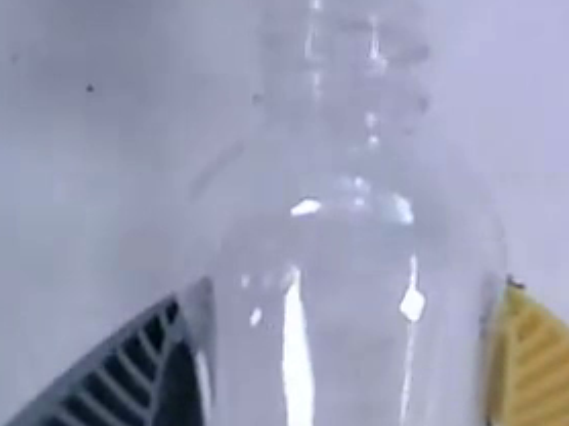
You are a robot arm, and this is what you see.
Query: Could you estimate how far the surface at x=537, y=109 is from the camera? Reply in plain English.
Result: The distance from the camera to the surface at x=537, y=109 is 14.2 centimeters.
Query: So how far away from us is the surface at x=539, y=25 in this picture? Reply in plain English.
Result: The estimated depth of the surface at x=539, y=25 from the camera is 13.9 centimeters.
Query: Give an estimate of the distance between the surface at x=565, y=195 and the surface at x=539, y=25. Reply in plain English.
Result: The vector from the surface at x=565, y=195 to the surface at x=539, y=25 has a length of 2.7 centimeters.
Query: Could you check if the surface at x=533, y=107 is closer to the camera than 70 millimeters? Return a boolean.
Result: False
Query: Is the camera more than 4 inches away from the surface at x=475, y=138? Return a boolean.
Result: True
